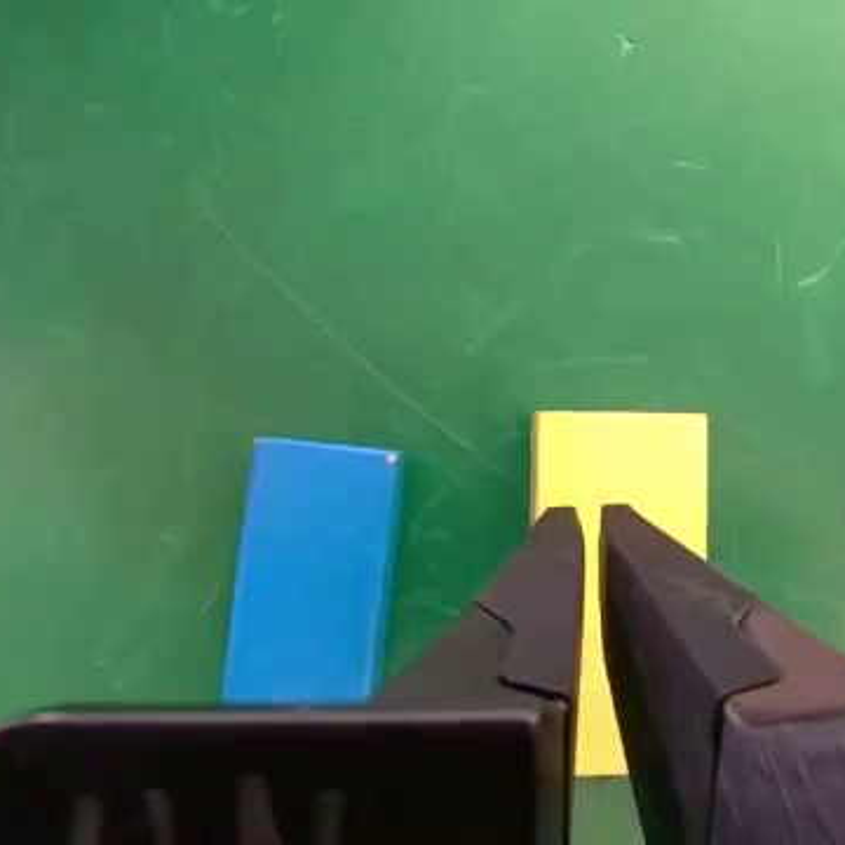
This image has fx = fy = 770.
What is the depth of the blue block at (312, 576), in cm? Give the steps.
Actual size: about 2.6 cm
Opposite edges: (234, 567), (391, 586)
Size in the image = sqrt((391 - 234)^2 + (586 - 567)^2) = 158 px
Depth = focal length * actual size / size in the image = 770 * 2.6 / 158 = 12.7 cm
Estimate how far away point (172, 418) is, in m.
0.142
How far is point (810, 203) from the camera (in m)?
0.149
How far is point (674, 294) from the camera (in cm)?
14.6
